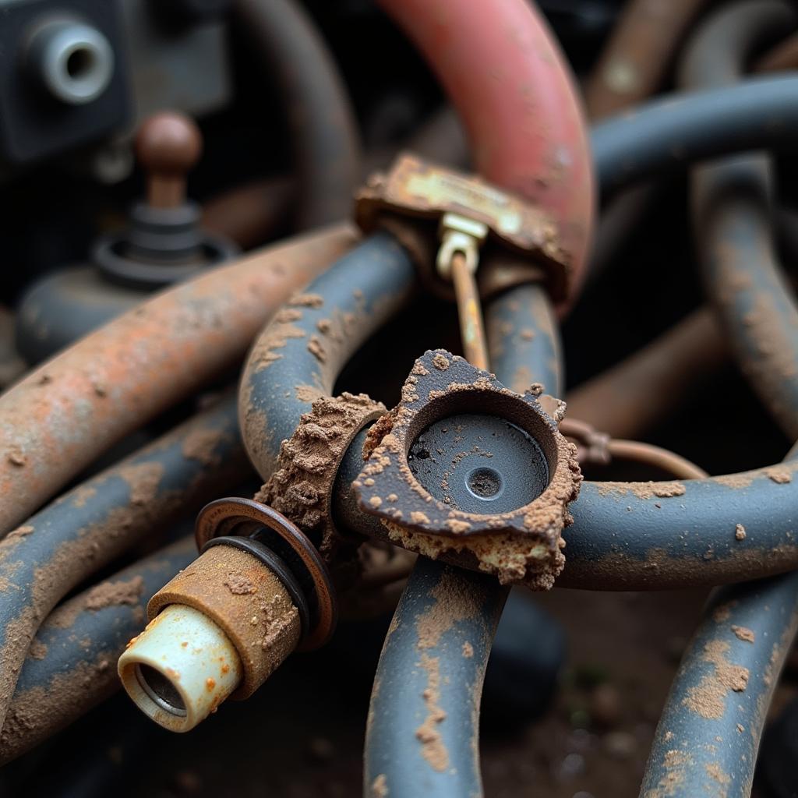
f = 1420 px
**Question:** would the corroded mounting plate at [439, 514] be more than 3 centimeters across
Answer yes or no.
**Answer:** yes

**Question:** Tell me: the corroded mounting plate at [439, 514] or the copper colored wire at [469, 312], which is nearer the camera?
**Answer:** Closer: the corroded mounting plate

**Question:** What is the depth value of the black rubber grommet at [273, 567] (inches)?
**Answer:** Around 12.0 inches.

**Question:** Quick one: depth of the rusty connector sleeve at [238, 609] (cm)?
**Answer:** About 29.6 centimeters.

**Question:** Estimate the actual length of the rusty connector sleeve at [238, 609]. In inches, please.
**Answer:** I'd put the rusty connector sleeve at [238, 609] at 1.1 inches.

